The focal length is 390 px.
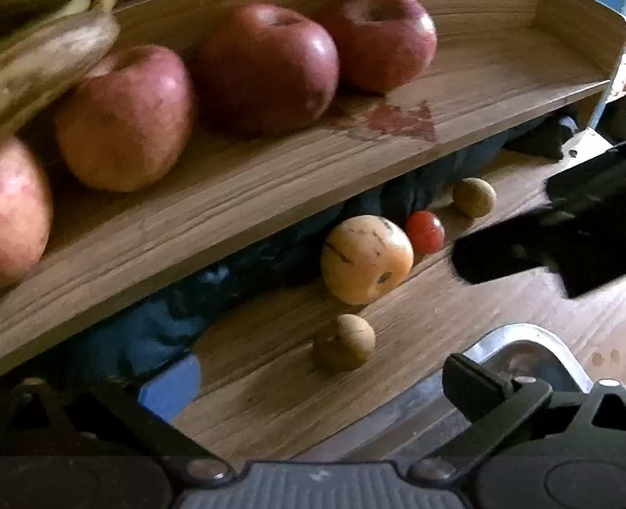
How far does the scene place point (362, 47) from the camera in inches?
6.99

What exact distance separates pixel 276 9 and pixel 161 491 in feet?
0.639

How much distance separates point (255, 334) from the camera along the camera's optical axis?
200 mm

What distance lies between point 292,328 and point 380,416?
0.221ft

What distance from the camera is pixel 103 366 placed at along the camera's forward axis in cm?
15.2

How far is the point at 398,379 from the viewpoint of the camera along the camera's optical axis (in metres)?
0.186

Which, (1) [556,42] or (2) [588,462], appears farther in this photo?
(1) [556,42]

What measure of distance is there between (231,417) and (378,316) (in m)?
0.094

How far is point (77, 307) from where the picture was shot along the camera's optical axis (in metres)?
0.132

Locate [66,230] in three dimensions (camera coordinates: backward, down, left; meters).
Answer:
(-0.151, -0.011, 0.113)

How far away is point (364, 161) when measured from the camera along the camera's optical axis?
0.592 ft

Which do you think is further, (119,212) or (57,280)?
(119,212)

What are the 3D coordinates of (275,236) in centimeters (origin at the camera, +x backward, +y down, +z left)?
(-17.5, -0.8, 1.7)

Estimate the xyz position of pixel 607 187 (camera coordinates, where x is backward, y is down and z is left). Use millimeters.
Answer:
(-84, -19, -82)

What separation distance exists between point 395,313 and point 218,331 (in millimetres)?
97

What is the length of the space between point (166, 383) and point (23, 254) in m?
0.081

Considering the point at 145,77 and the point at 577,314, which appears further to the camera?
the point at 577,314

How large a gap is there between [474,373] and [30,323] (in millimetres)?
169

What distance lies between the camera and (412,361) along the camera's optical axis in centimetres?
19.2

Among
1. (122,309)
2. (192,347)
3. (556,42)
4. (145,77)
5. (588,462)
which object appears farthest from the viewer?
(556,42)

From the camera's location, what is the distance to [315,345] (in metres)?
0.181

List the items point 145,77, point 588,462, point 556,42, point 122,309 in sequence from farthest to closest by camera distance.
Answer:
point 556,42 → point 122,309 → point 145,77 → point 588,462

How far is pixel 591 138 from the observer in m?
0.319
